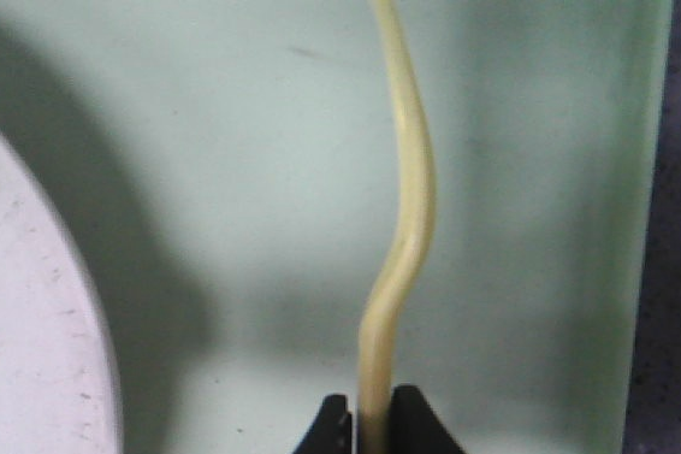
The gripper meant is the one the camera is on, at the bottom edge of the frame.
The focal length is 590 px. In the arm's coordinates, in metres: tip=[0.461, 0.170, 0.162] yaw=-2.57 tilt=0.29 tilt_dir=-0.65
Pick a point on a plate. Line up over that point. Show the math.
Plate: pixel (52, 384)
Going straight down, the gripper lands at: (397, 382)
Gap right in the picture ≈ -0.087 m
Gap up in the picture ≈ 0.004 m
Picture right, in the arm's axes = (cos(yaw), sin(yaw)) = (cos(-2.57), sin(-2.57)) = (-0.841, -0.541)
Picture up, in the arm's axes = (-sin(yaw), cos(yaw)) = (0.541, -0.841)
Move = gap right × picture right + gap up × picture up = -0.087 × (-0.841, -0.541) + 0.004 × (0.541, -0.841) = (0.075, 0.044) m
New position = tip + move = (0.461, 0.170) + (0.075, 0.044) = (0.536, 0.214) m
Length of the move = √(0.075² + 0.044²) = 0.087 m
Lined up already (within 0.02 m)? 0.087 ≥ 0.02, so no
